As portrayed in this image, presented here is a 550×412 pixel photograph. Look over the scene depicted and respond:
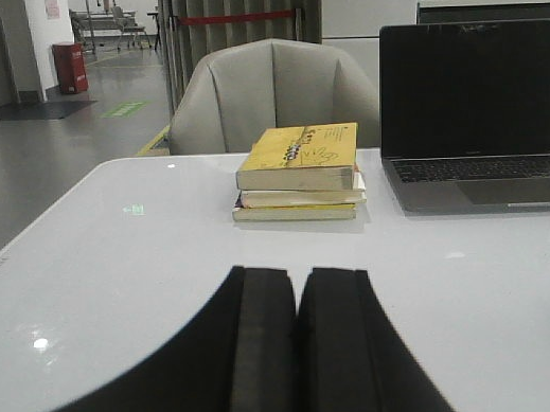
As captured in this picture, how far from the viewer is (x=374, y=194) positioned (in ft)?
2.340

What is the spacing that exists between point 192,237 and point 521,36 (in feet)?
1.899

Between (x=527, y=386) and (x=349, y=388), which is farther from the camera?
(x=527, y=386)

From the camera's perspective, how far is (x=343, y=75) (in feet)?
3.730

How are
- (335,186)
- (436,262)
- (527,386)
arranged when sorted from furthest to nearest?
1. (335,186)
2. (436,262)
3. (527,386)

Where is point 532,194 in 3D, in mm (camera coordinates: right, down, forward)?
(331, -15, 656)

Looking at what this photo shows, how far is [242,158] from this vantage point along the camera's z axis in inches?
35.44

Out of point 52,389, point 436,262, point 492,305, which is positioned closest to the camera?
point 52,389

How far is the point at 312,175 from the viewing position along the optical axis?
0.628m

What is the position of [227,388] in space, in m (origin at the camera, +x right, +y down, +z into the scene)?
(-0.007, 0.027, 0.078)

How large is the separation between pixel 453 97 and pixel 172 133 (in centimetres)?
56.5

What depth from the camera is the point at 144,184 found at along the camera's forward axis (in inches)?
31.51

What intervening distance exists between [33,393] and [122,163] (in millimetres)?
558

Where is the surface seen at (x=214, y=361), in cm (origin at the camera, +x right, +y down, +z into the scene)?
(-0.9, 2.4, 8.3)

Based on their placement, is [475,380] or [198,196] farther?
[198,196]

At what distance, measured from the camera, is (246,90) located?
3.817ft

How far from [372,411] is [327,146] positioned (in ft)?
2.093

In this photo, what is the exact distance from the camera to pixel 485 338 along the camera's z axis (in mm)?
416

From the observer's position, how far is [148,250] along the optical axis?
1.974 feet

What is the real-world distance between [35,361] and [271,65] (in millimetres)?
883

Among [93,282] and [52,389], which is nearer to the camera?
[52,389]

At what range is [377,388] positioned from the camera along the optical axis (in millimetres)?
78

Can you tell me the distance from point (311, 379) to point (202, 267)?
1.592 feet
